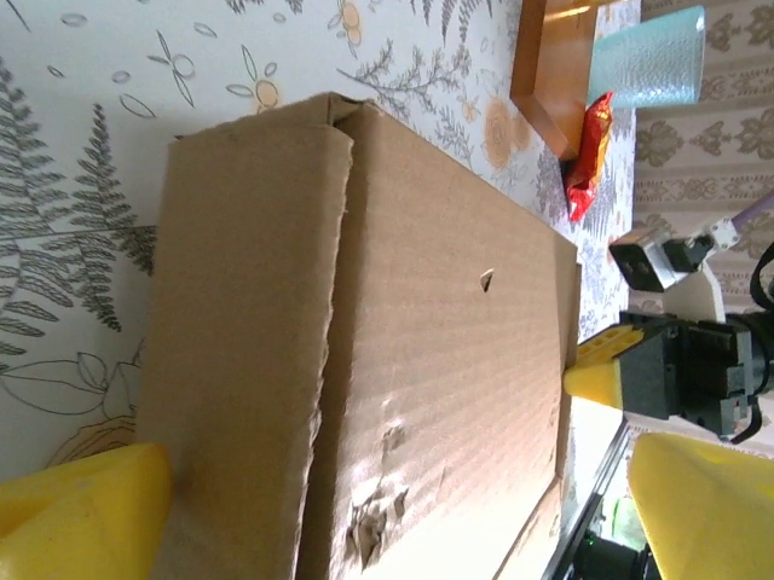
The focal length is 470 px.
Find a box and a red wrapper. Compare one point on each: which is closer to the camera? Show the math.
Box: at (360, 332), depth ≈ 9.0 cm
Red wrapper: at (584, 174), depth ≈ 41.6 cm
Depths: 9.0 < 41.6
Closer to the camera: box
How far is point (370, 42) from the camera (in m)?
0.21
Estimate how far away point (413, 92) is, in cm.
23.9
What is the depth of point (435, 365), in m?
0.12
